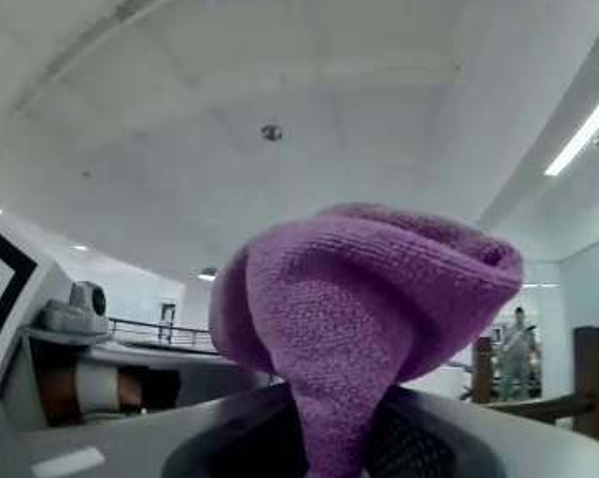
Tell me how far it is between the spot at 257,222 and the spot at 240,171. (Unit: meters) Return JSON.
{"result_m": 1.694}
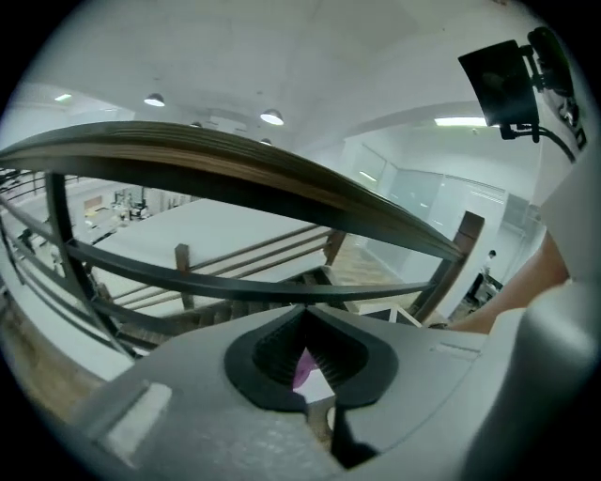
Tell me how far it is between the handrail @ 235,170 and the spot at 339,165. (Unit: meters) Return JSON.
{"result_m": 2.838}
